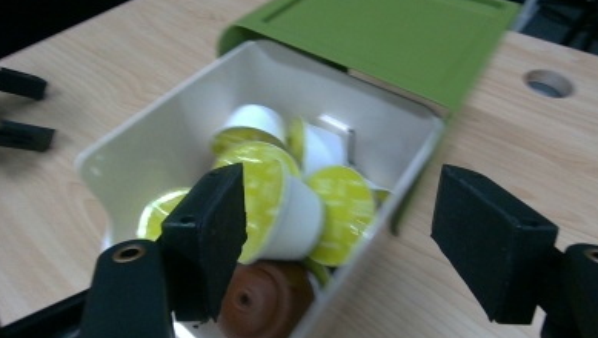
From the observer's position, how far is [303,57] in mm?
201

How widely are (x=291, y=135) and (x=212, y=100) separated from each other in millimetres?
55

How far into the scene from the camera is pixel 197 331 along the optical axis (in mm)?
168

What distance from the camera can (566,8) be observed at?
165.4 cm

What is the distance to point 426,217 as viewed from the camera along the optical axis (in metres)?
0.261

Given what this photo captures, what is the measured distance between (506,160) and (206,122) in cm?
25.7

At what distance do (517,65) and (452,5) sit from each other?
0.220 meters

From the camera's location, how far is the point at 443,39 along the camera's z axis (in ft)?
0.630

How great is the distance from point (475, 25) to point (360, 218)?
0.461 feet

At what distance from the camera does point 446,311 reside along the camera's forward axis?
0.217 m

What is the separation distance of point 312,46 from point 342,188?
0.082 meters

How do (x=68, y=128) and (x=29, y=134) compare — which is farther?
(x=68, y=128)

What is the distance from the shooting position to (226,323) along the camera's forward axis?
0.148 metres

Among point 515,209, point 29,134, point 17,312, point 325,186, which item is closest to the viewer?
point 515,209

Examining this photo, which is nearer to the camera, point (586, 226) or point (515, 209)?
point (515, 209)

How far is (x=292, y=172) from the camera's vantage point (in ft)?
0.581

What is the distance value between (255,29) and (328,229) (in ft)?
0.405

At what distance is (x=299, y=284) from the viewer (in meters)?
0.152

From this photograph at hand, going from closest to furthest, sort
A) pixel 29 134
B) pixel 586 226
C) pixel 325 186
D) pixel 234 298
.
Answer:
1. pixel 234 298
2. pixel 325 186
3. pixel 586 226
4. pixel 29 134

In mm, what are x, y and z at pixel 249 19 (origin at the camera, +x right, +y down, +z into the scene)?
(-30, -92, 206)

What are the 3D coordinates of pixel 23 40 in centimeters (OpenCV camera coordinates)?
(-49.5, -23.1, 61.3)

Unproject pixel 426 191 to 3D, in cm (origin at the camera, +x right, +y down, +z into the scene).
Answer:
(10.7, 1.9, 27.6)
